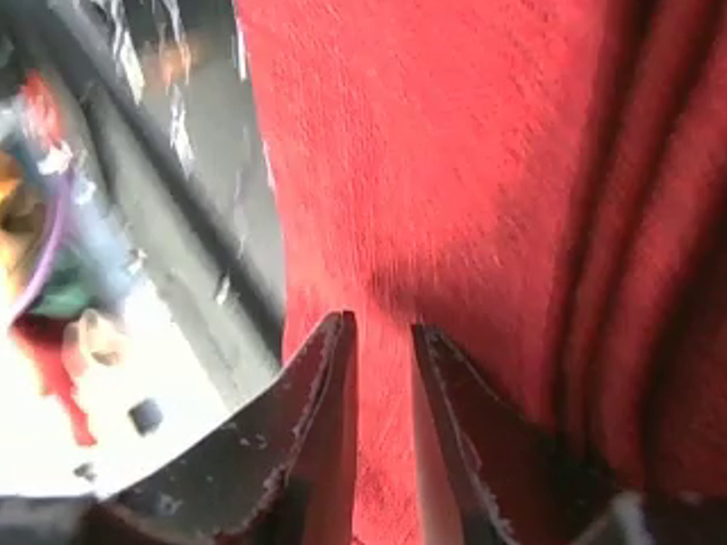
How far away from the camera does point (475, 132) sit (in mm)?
107

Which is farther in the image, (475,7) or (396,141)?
(396,141)

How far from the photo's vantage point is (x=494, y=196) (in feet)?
0.36

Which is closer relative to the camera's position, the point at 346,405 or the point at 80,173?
the point at 346,405

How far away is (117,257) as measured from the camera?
1.808 ft

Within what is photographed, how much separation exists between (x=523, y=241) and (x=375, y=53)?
0.111 ft

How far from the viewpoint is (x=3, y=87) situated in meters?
0.41

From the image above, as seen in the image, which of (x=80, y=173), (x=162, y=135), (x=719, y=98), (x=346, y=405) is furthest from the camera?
(x=80, y=173)

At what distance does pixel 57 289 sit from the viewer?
718 mm

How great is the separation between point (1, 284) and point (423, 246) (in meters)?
0.80

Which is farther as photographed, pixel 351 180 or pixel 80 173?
pixel 80 173

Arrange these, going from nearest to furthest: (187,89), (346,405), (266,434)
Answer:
(266,434)
(346,405)
(187,89)

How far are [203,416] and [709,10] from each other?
18.53 inches

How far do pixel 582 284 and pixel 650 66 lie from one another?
0.03 m

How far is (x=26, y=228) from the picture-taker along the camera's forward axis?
2.428 feet

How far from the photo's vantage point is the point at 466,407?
0.336 ft

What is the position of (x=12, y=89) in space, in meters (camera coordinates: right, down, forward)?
(-0.162, -0.085, 0.410)

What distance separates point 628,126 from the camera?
0.09 m

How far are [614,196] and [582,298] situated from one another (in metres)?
0.01

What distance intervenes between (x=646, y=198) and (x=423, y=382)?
4.2cm

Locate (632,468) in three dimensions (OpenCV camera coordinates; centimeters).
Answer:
(3.1, 2.3, 10.4)

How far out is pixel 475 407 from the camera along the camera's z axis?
10.3 centimetres

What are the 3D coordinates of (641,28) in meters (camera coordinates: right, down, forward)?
(0.026, -0.022, 0.080)
